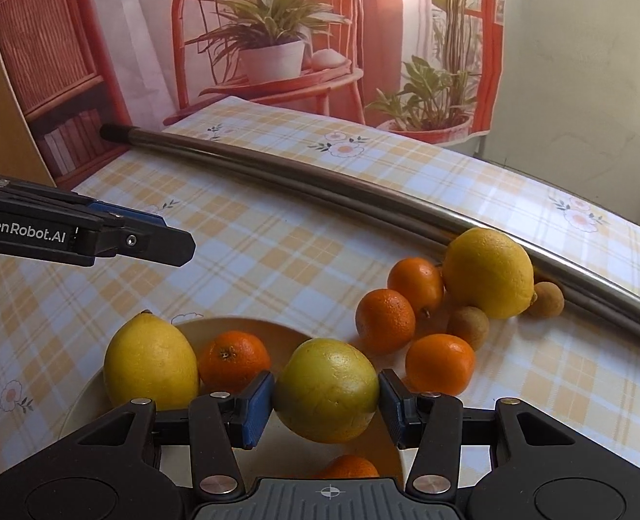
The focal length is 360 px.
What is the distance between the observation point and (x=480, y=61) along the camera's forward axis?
0.863m

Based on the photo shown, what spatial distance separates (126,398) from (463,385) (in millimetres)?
174

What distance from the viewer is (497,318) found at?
0.676ft

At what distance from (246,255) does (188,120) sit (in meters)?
0.376

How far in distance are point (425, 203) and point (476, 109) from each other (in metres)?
0.919

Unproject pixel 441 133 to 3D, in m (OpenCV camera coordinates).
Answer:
(0.351, -0.377, 0.975)

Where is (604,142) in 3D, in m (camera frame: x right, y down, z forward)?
(0.969, -0.436, 0.916)

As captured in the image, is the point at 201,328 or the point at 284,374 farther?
the point at 201,328

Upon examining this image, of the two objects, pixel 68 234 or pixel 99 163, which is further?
pixel 99 163

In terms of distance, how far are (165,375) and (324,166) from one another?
0.280m

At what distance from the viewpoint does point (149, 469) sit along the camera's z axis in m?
0.054

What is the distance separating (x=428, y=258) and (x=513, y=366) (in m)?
0.106

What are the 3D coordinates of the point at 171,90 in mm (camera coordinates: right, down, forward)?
(-298, -346, 631)

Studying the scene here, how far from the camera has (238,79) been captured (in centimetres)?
67.9

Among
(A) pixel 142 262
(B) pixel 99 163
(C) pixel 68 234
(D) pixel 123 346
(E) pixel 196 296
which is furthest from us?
(B) pixel 99 163

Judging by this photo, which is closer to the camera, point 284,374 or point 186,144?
point 284,374

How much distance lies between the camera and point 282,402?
11.8 cm

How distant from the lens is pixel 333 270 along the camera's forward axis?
0.269m

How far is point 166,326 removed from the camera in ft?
0.601

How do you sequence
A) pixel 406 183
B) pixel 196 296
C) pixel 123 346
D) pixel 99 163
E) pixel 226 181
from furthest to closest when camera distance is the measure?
pixel 99 163 → pixel 226 181 → pixel 406 183 → pixel 196 296 → pixel 123 346

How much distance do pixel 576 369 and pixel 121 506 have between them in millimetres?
248

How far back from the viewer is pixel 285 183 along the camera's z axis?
338 mm

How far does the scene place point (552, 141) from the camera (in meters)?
1.050
